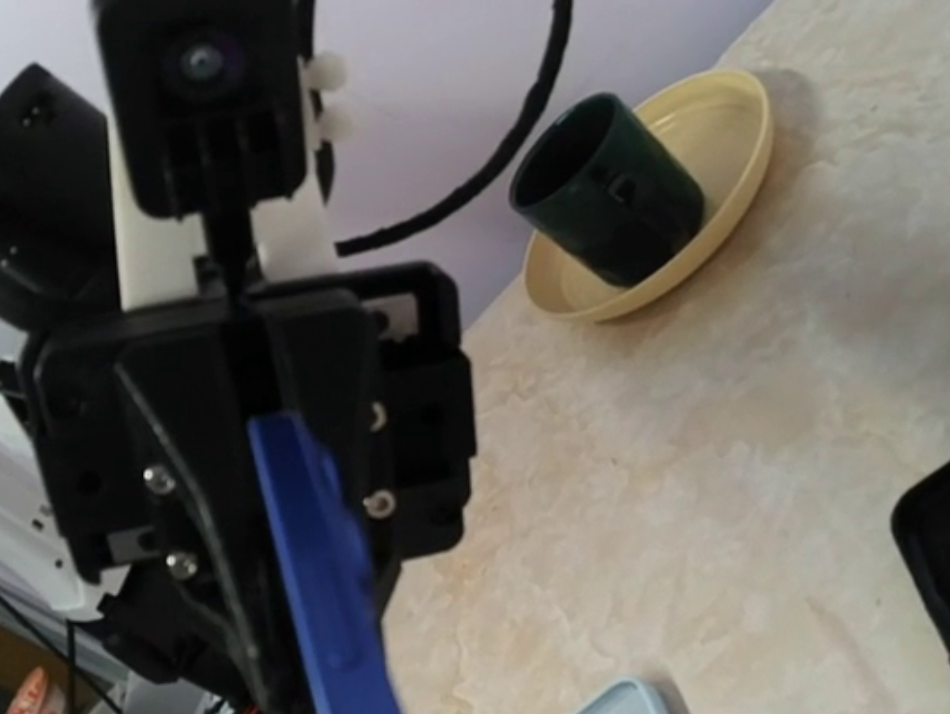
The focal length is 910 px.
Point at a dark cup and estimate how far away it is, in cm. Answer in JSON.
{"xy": [595, 183], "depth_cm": 47.8}
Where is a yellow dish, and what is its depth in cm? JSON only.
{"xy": [712, 117], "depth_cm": 55.8}
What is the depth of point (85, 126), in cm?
24.6
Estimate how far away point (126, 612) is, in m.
0.57
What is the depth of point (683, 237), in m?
0.50
